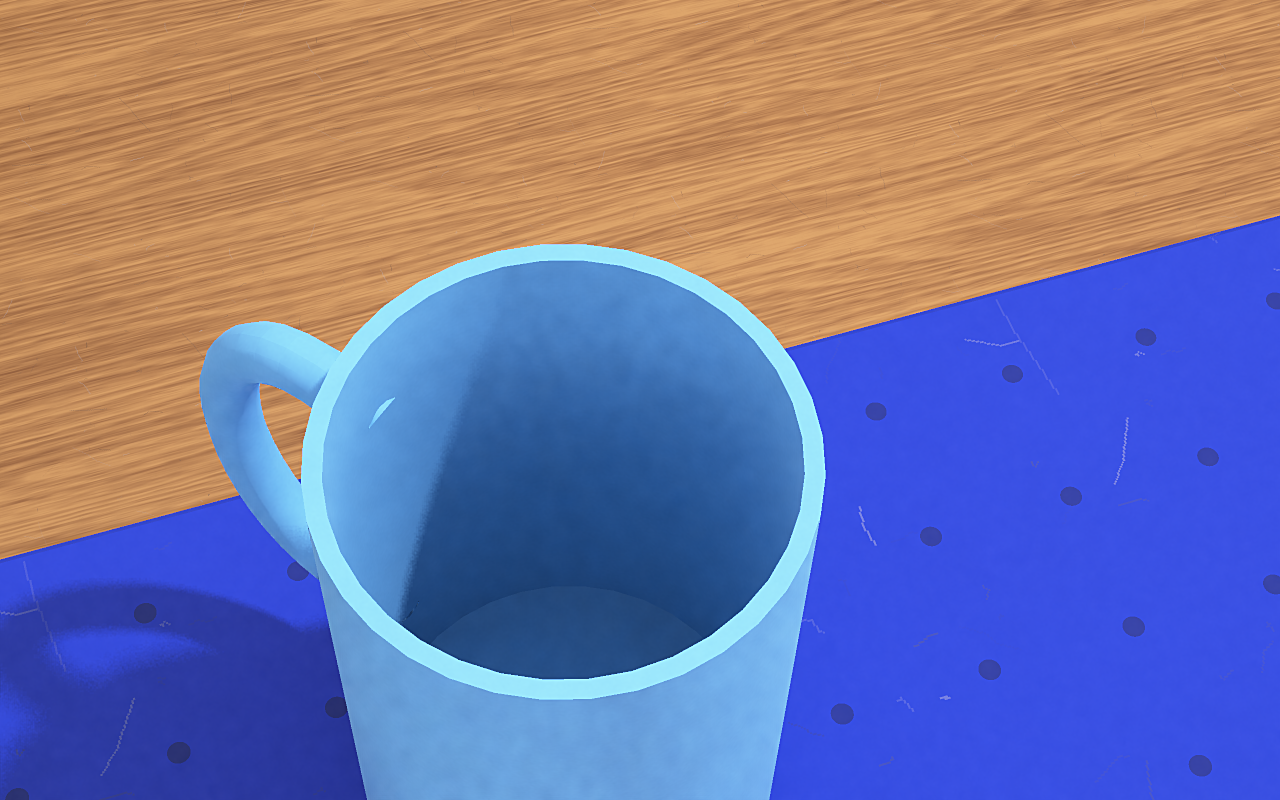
> Is the surface at x=474, y=544 at a shallower depth than the surface at x=713, y=277? Yes or no?
Yes.
> the surface at x=1181, y=168 vs the mug located at x=544, y=525, which is further away
surface at x=1181, y=168
> Tell me if the surface at x=510, y=13 is beyond 39 inches from the camera. Yes or no?
Yes.
> Which is the more faraway one, the surface at x=779, y=22 or the surface at x=637, y=426?
surface at x=779, y=22
> What's the z-distance of the surface at x=616, y=362 from the camera? (Unit: inches)
14.9
> Work out how far the surface at x=616, y=362 is from the mug located at x=544, y=525. (Unit: inches)
2.3
